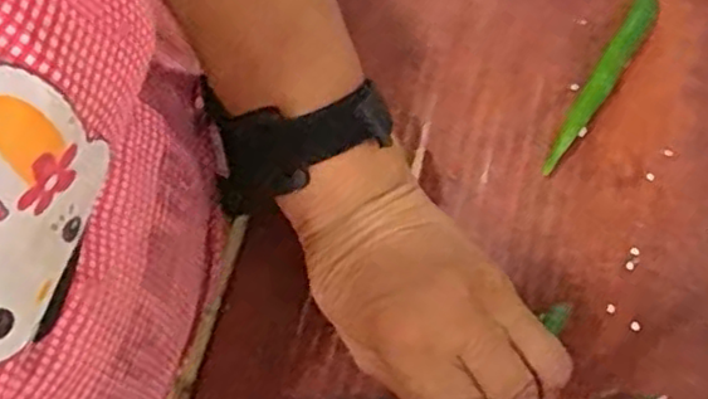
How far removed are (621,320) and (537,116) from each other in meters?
0.109

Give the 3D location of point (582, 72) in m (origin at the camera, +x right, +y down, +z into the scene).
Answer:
(0.120, -0.066, 0.398)

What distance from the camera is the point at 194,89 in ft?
1.247

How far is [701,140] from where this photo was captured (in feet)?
1.258

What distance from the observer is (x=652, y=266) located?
1.200 ft

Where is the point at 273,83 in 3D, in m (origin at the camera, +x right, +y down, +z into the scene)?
(-0.030, -0.045, 0.303)

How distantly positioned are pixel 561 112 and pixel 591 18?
0.196 ft

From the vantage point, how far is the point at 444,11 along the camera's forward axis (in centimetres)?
42.1

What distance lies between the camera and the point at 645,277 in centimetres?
36.4

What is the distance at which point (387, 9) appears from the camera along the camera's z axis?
0.423 metres

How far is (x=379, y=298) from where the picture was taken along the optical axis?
303 mm

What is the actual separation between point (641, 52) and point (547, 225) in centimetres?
10.7

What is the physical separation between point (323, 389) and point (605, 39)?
0.745ft

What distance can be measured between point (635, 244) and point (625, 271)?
1.5 cm

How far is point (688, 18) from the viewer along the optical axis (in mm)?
402

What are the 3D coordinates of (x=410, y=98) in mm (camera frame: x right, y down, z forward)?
(30, -53, 404)

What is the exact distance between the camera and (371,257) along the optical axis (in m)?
0.314
